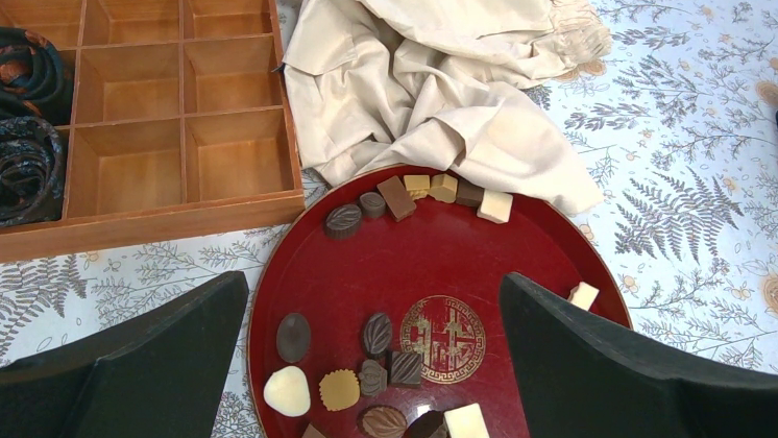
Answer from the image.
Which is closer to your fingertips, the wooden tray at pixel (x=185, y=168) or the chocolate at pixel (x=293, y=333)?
the chocolate

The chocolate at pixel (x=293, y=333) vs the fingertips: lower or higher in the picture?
lower

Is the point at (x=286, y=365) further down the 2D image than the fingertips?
yes

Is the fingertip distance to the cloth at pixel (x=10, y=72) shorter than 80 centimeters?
yes

